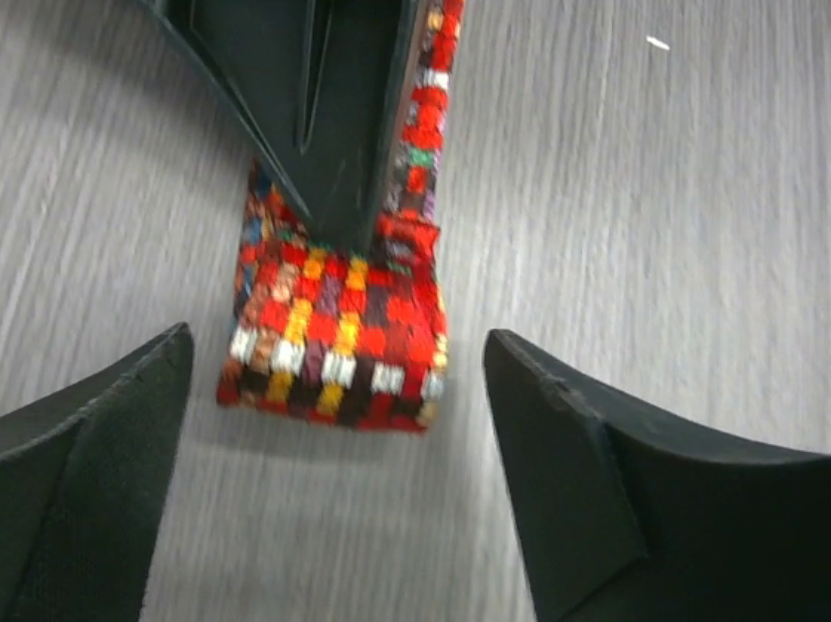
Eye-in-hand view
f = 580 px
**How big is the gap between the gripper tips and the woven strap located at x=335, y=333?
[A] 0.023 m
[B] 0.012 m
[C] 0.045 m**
A

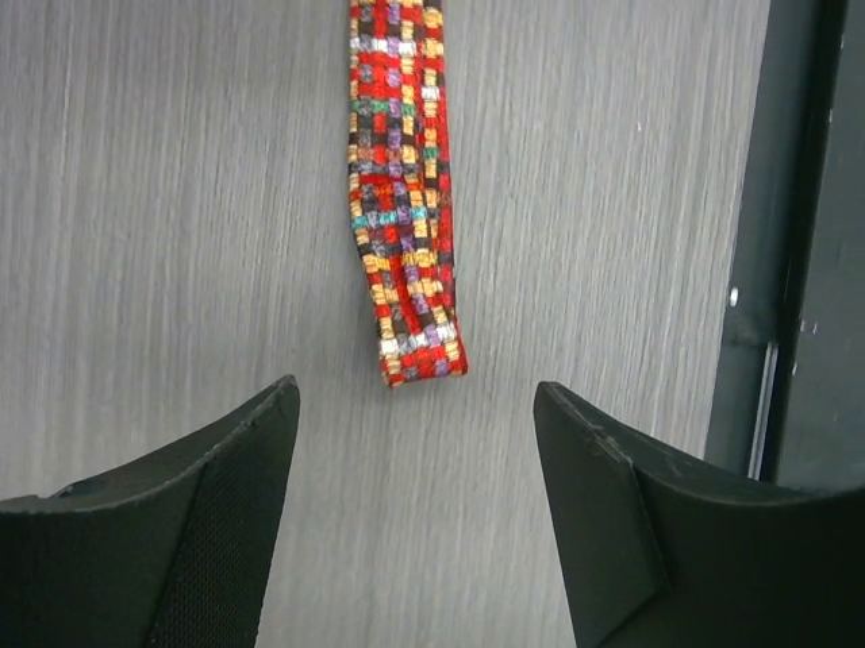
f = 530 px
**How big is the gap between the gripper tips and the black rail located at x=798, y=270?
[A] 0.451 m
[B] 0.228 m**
B

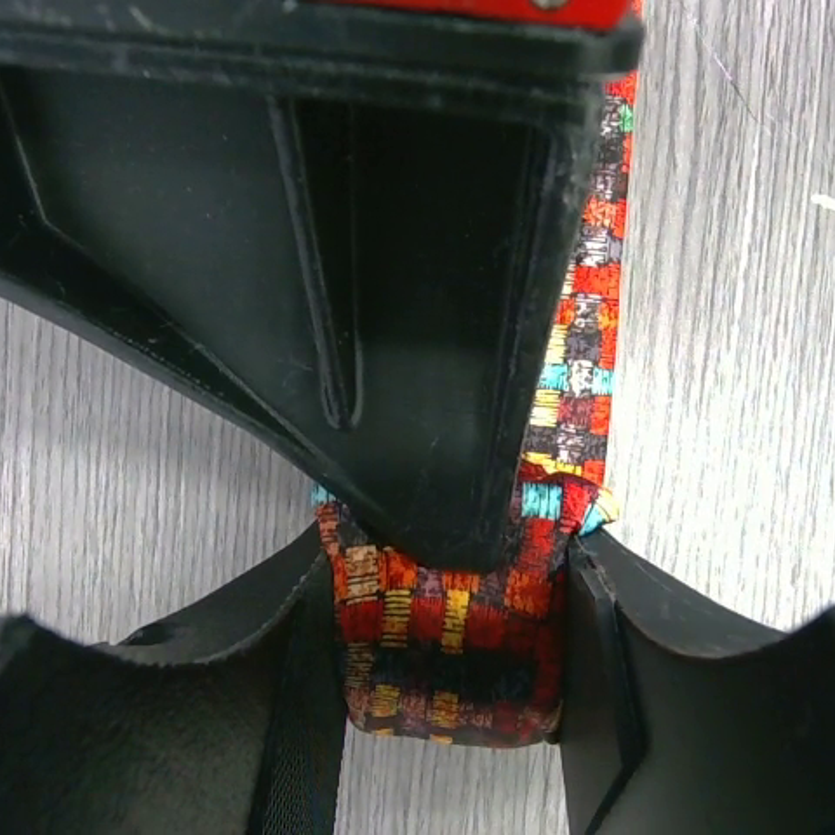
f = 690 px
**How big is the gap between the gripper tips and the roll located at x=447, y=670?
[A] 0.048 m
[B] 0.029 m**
A

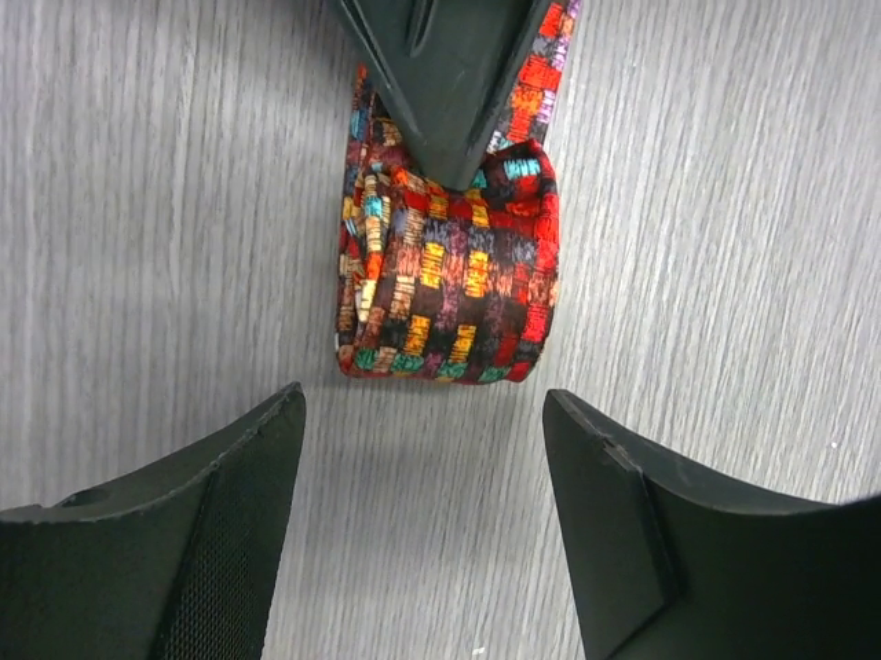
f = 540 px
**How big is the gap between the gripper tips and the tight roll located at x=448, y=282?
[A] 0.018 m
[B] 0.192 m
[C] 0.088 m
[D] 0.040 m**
D

